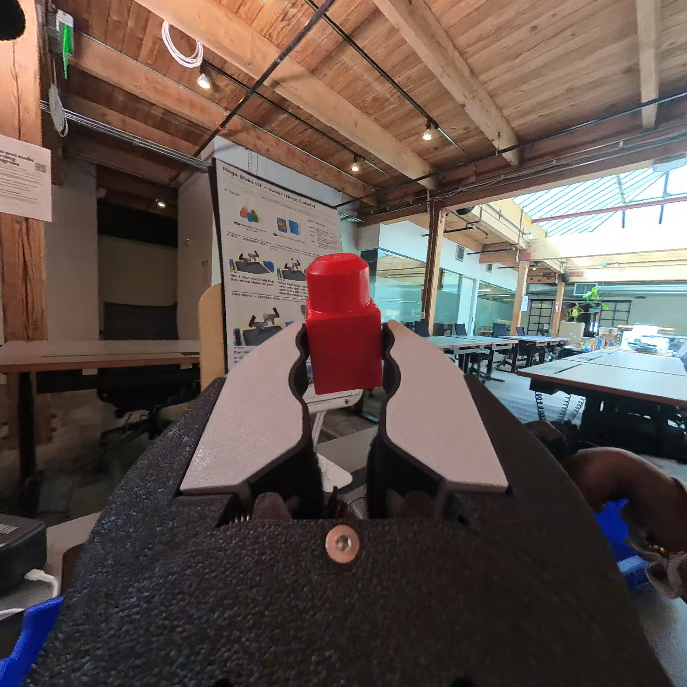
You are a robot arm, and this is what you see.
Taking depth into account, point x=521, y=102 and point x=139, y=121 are 4.9 metres apart.
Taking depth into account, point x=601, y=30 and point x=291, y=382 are 4.0 metres apart.
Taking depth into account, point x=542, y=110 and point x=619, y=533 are 4.4 metres apart.
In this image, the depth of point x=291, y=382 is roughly 0.1 metres.
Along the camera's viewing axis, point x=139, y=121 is 4.0 metres out.
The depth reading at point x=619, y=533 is 0.4 metres.
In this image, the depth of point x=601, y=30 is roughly 2.3 metres.
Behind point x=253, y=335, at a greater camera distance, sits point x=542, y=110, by 2.7 metres.
